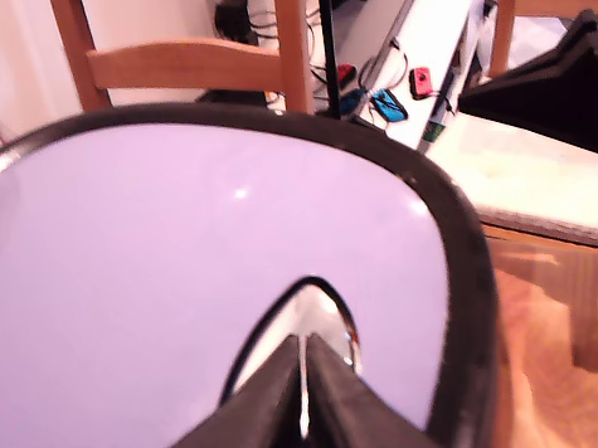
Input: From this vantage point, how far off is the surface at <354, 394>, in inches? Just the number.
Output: 3.9
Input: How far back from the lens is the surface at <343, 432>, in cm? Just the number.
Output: 8.8
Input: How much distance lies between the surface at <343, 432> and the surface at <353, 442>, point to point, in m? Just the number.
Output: 0.003
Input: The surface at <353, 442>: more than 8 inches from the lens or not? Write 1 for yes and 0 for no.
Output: 0
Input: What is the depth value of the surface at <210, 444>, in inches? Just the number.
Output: 3.3
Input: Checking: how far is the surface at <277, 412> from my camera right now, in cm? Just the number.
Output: 9.5
